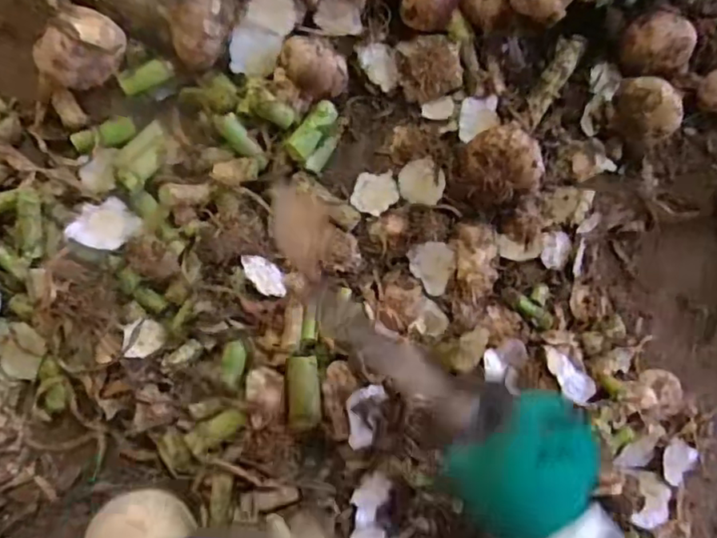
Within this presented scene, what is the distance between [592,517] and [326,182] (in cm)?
31.5

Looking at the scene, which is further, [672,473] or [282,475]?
[672,473]

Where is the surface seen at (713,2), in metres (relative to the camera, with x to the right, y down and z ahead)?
(0.315, -0.236, 0.518)

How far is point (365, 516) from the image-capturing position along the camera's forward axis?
0.453 m

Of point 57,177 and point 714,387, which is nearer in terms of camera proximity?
point 57,177

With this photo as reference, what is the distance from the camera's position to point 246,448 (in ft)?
1.435

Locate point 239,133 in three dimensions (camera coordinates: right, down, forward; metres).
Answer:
(-0.094, -0.108, 0.463)

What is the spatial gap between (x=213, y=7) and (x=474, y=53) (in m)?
0.217

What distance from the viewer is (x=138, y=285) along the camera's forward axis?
46.5 cm

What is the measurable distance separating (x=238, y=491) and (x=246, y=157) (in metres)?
0.259

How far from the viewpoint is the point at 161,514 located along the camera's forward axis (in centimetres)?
43.3

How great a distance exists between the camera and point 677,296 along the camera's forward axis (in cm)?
52.4

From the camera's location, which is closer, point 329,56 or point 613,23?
point 329,56

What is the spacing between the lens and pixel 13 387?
45.8cm

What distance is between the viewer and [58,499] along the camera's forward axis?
45.6cm

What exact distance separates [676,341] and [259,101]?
1.350ft

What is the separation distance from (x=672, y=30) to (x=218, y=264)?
41.7 centimetres

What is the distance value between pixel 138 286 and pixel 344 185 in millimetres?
187

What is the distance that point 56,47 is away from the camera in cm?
42.5

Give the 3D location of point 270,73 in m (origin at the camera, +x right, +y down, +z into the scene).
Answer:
(-0.071, -0.158, 0.471)

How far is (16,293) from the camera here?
1.499 ft
